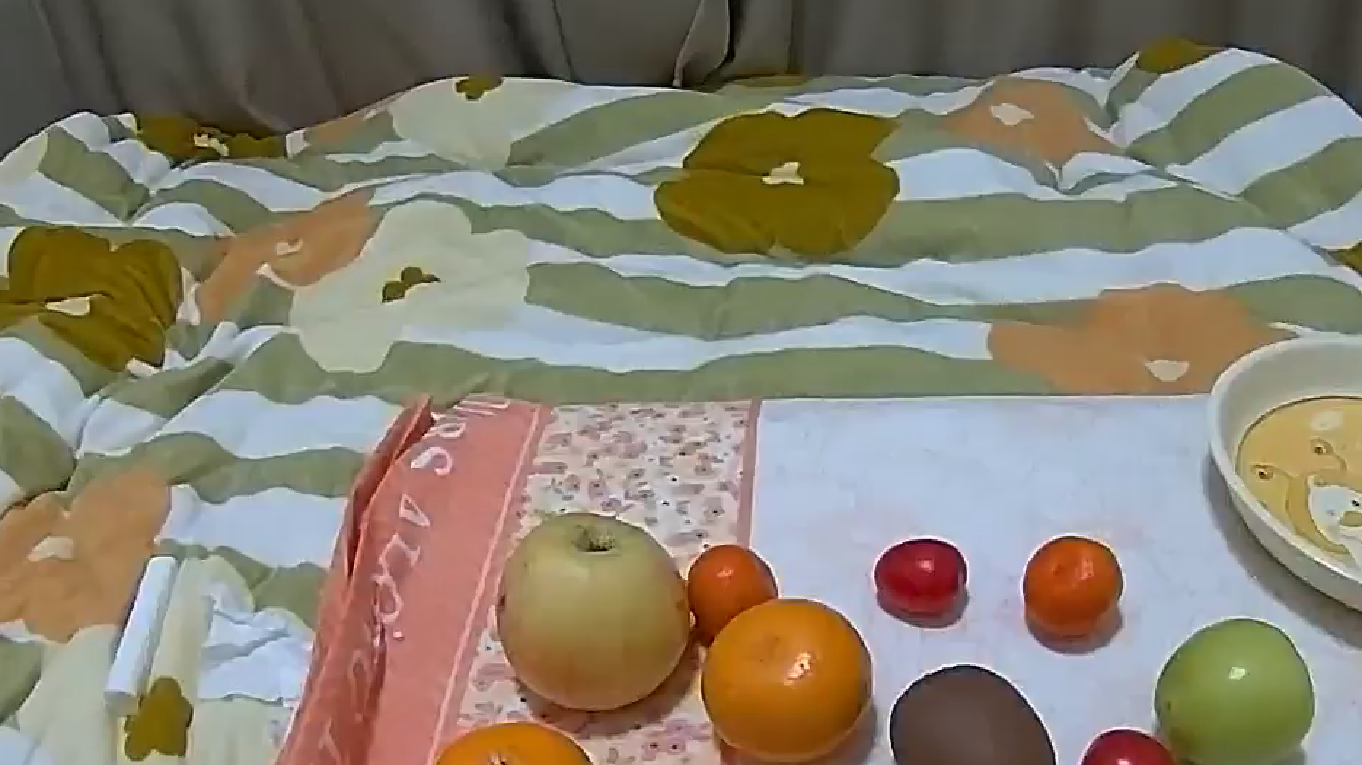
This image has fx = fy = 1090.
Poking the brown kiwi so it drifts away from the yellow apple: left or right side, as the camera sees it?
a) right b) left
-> b)
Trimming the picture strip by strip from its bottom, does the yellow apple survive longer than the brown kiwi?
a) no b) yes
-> b)
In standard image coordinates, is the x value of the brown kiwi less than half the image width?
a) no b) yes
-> a)
